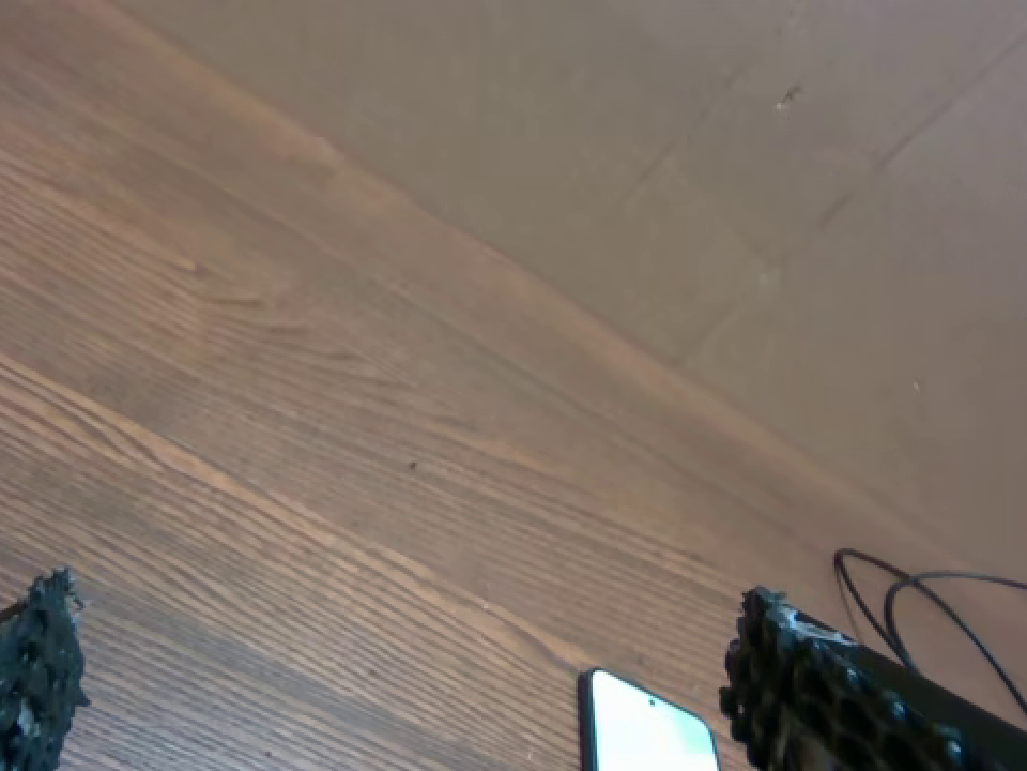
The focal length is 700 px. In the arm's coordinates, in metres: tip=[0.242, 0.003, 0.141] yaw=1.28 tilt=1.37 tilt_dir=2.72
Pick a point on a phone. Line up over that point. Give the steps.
Phone: at (647, 733)
Spot straight below the gripper: below the image
Error right in the image ≈ 0.217 m
Error up in the image ≈ 0.089 m
Image right, in the arm's axes = (cos(yaw), sin(yaw)) = (cos(1.28), sin(1.28)) = (0.287, 0.958)
Image up, in the arm's axes = (-sin(yaw), cos(yaw)) = (-0.958, 0.287)
Move = error right × image right + error up × image up = 0.217 × (0.287, 0.958) + 0.089 × (-0.958, 0.287) = (-0.023, 0.233) m
Goal = tip + move = (0.242, 0.003) + (-0.023, 0.233) = (0.219, 0.236) m
Distance to move = √((-0.023)² + 0.233²) = 0.234 m
Lined up to begin with (within 0.02 m)? 0.234 ≥ 0.02, so no
